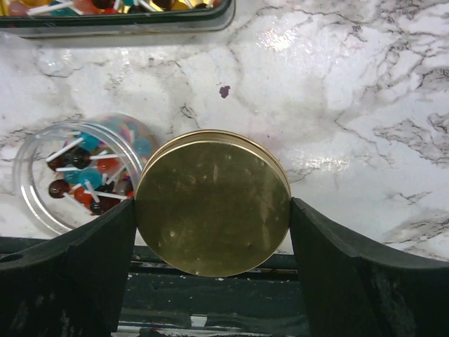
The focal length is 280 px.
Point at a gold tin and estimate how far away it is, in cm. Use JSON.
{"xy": [212, 194], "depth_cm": 13.7}
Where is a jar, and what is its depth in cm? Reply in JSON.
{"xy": [116, 135], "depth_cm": 17.9}
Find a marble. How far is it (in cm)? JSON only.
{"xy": [337, 84], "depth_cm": 20.6}
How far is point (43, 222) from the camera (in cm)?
18.8
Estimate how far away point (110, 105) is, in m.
0.218
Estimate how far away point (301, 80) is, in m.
0.207
